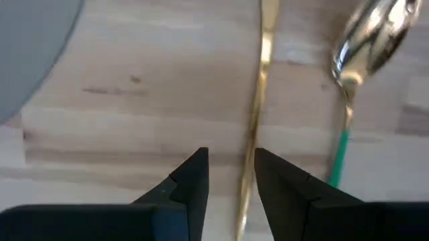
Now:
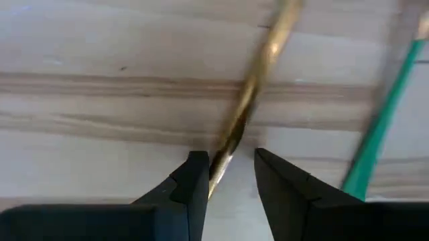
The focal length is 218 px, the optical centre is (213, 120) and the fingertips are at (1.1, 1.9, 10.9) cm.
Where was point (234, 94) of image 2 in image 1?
[239, 163]
